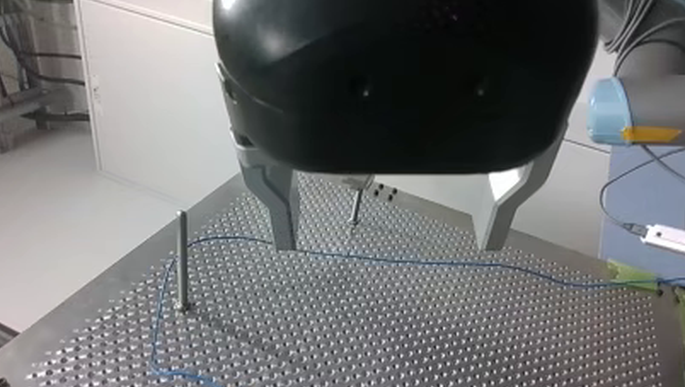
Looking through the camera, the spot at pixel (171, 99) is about 5.8 ft away.
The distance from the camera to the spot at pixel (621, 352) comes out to 2.5 ft.
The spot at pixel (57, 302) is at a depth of 5.0 ft.
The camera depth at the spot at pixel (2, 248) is 5.5 ft.
